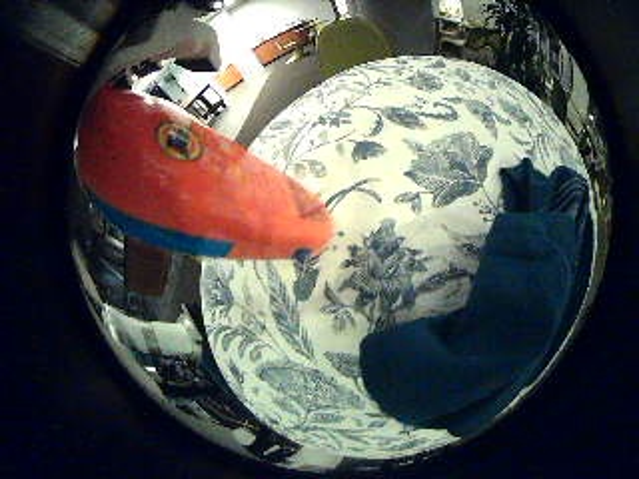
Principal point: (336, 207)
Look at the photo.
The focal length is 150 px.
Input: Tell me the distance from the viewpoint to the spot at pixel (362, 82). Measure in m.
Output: Around 0.229 m.
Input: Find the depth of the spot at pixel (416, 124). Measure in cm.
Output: Somewhere near 16.6 cm.
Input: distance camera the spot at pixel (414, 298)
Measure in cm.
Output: Roughly 10.3 cm from the viewpoint.
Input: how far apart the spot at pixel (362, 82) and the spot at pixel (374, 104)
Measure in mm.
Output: I'd say 82 mm.
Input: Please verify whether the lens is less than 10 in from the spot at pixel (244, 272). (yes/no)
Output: yes
